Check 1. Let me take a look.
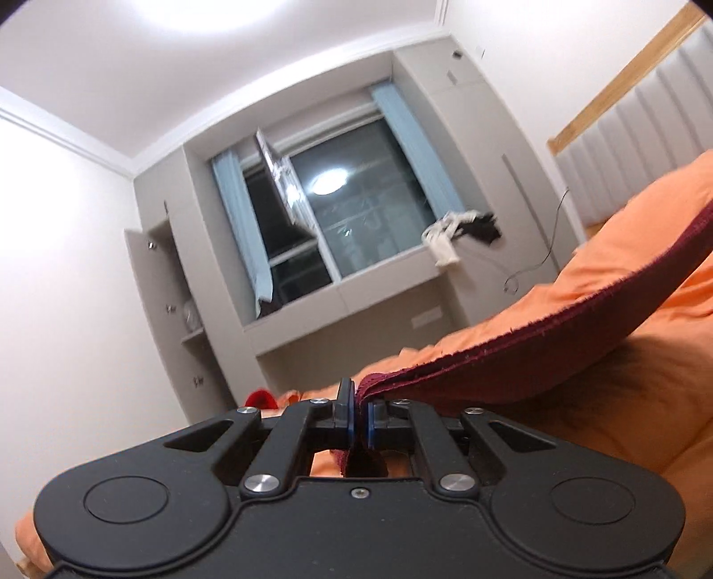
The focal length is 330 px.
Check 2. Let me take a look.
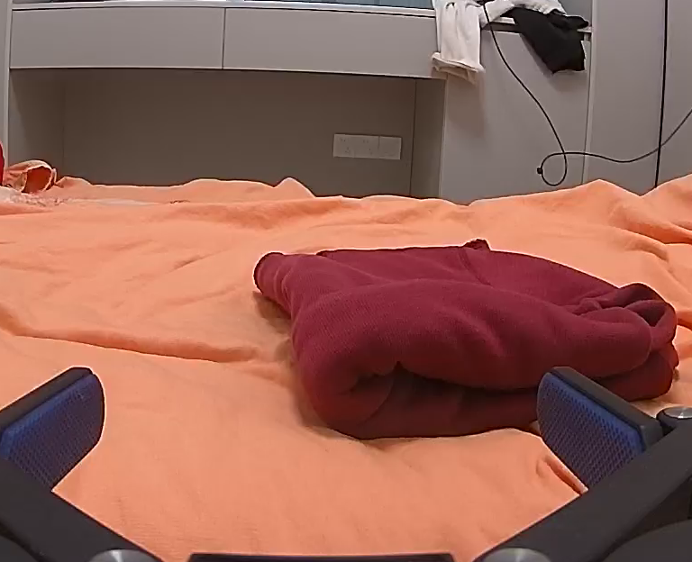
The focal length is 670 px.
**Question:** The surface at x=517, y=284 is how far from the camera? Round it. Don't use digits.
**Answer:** Forty-nine centimetres

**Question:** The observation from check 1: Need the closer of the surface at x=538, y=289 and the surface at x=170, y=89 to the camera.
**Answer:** The surface at x=538, y=289

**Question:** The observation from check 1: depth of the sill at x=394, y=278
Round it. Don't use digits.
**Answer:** Two hundred eight centimetres

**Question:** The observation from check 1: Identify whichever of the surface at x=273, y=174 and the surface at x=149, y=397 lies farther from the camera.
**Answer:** The surface at x=273, y=174

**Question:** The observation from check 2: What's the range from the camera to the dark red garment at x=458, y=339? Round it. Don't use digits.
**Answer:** Thirty-two centimetres

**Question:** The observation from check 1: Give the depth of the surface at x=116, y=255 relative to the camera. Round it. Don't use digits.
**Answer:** One hundred eighty-one centimetres

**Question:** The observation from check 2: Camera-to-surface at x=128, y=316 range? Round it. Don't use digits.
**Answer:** Forty-eight centimetres

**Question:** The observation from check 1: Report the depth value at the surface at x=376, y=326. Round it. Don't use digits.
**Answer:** Two hundred sixty-one centimetres

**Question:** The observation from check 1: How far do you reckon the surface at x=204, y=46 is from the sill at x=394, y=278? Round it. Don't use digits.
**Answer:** Two hundred nine centimetres

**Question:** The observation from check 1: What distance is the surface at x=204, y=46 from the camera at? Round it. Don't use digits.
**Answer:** One hundred fifty-four centimetres

